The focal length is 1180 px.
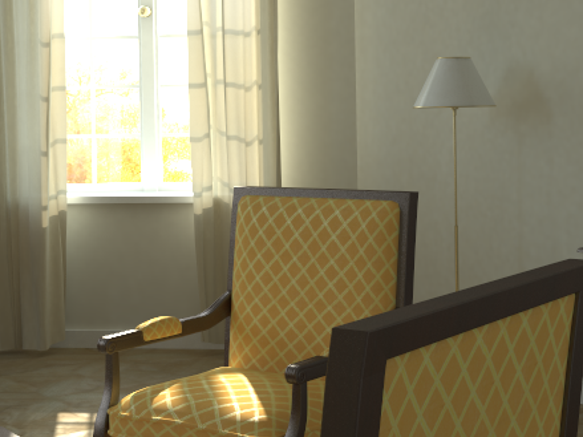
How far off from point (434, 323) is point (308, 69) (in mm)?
5120

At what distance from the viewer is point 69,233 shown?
674 centimetres

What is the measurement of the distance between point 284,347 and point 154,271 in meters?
3.25

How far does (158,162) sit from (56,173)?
65 cm

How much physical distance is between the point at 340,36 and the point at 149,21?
3.93 ft

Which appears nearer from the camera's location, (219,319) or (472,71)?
(219,319)

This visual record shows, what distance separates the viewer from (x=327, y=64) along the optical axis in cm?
642

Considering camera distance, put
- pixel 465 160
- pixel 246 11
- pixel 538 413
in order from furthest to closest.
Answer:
pixel 246 11 → pixel 465 160 → pixel 538 413

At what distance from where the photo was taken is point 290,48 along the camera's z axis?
6.44 metres

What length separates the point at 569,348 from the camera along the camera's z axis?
1.80 m

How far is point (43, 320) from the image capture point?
651cm

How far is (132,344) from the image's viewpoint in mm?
3399

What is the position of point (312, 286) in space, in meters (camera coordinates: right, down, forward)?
(0.06, 0.20, 3.46)

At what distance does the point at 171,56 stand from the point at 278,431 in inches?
166

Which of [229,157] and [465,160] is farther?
[229,157]

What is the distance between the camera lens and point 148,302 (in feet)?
22.0

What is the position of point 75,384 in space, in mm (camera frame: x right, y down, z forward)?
(-1059, 808, 5878)

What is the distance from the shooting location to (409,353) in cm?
138

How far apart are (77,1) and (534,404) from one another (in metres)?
5.68

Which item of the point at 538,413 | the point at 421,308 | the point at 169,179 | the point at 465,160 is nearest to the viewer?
the point at 421,308

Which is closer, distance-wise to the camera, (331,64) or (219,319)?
(219,319)

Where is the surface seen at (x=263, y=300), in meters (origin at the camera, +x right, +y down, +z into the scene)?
(-0.08, 0.25, 3.58)

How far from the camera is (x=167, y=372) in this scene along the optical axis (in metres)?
6.09
